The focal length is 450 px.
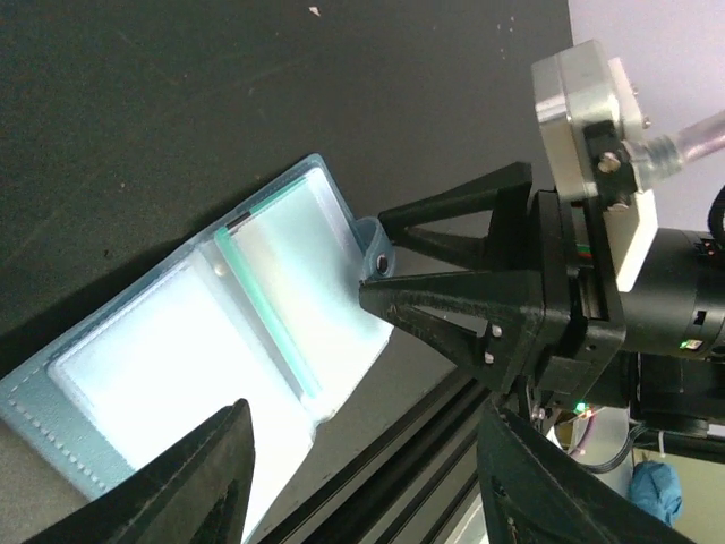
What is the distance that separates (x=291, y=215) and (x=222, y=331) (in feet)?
0.191

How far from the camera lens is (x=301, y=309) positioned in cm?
19.2

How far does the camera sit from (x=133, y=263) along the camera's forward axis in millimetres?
150

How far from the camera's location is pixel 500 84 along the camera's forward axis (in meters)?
0.389

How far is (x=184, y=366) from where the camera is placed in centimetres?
15.0

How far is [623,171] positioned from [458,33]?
0.820 feet

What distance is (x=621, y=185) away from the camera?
13.9cm

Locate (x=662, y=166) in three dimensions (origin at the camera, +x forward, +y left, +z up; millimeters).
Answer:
(131, -89, 33)

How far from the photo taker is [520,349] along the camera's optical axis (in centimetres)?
17.4

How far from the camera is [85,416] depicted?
0.417 feet

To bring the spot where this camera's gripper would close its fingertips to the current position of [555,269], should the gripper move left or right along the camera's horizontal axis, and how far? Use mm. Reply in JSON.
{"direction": "right", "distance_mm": 72}

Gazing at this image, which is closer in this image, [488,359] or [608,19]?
[488,359]

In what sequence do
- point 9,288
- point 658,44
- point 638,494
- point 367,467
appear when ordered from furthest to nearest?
1. point 638,494
2. point 658,44
3. point 367,467
4. point 9,288

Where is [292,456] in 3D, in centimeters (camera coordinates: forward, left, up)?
(18.5, 2.9, -7.5)

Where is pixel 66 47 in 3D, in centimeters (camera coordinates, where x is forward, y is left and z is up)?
(13.7, 9.3, 7.1)

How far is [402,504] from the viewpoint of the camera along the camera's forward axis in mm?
257

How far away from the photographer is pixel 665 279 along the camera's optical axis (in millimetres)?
176

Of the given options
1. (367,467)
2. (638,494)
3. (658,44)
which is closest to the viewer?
(367,467)

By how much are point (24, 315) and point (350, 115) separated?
0.173 m

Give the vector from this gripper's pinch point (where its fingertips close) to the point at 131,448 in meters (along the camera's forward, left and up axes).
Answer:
(0.040, 0.072, -0.020)

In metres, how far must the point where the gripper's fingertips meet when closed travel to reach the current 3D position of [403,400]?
0.174

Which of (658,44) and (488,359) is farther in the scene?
(658,44)

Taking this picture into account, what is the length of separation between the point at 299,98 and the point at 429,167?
113 millimetres

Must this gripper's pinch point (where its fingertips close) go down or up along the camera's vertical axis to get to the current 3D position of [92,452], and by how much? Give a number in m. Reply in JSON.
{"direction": "down", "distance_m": 0.019}

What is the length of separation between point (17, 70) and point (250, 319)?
0.105 m

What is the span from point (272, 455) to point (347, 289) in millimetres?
80

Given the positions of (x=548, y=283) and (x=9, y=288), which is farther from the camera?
(x=548, y=283)
